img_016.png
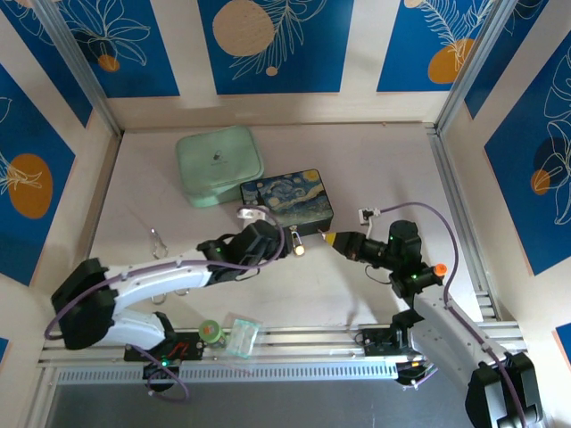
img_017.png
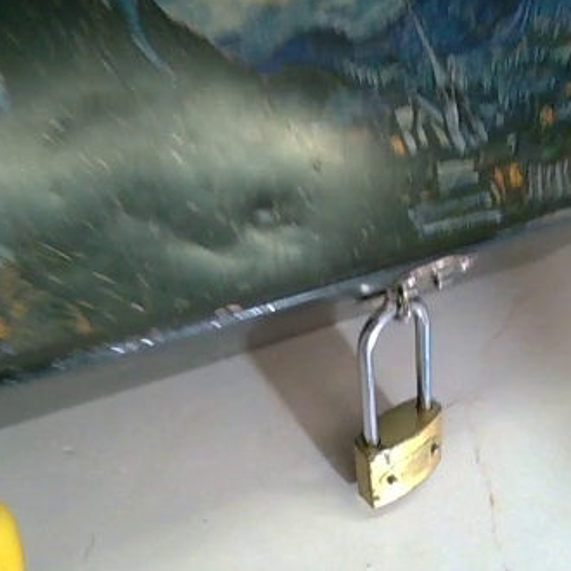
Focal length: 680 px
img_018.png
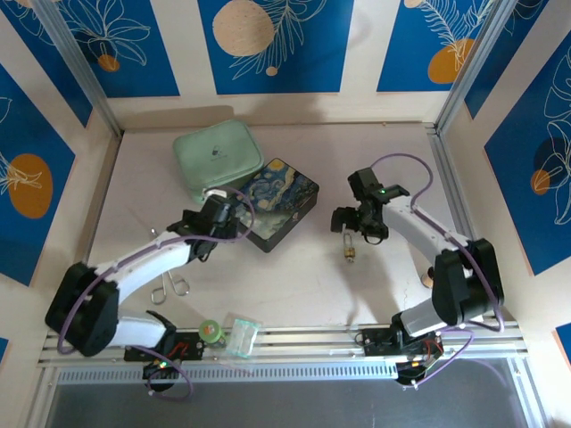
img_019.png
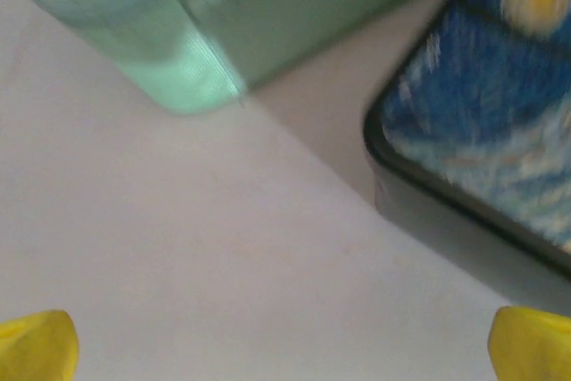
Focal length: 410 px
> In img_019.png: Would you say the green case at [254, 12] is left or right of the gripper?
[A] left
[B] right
A
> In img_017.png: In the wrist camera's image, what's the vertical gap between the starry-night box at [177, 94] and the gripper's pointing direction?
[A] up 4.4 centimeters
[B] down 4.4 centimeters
A
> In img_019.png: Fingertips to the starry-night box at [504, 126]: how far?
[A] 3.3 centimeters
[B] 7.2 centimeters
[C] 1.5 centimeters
B
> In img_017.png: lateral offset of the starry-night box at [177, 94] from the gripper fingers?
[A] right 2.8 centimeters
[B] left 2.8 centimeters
B
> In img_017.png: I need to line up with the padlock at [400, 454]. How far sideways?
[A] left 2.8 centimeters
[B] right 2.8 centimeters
B
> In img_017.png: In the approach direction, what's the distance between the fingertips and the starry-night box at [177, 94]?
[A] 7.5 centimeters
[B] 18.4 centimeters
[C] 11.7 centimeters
A
